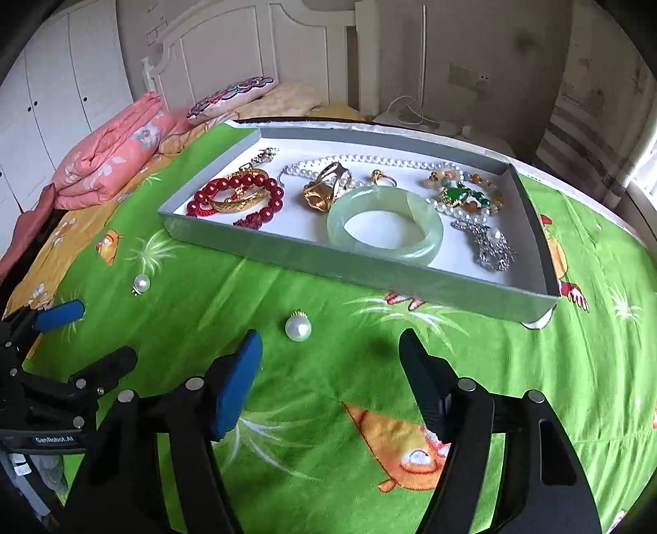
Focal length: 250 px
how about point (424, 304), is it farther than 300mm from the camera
No.
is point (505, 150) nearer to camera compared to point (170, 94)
Yes.
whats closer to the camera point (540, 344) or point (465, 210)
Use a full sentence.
Depth-wise, of point (540, 344) and point (465, 210), the nearer is point (540, 344).
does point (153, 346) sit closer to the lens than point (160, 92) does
Yes.
